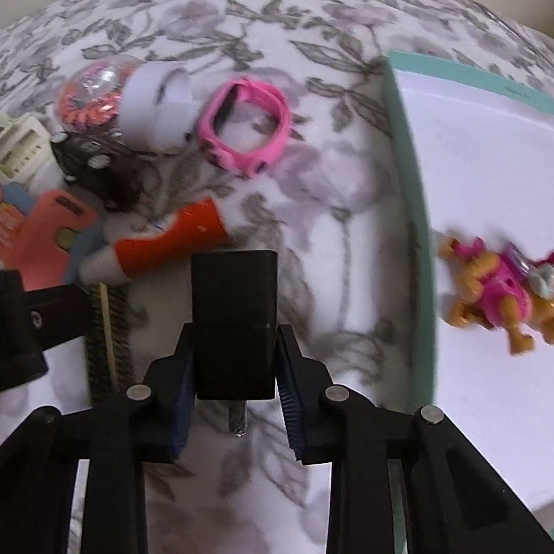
Tell me the move, in the camera's own directions (left/right, up/down, forward/back), that brings the teal tray at [413, 204] to where the black block at [233, 325] is. Answer: 8.3 cm left, 4.3 cm down, 3.4 cm back.
Is the black block at [233, 325] wider than what fits between fingers that open to 6.2 cm? Write 1 for yes and 0 for no. Answer: 0
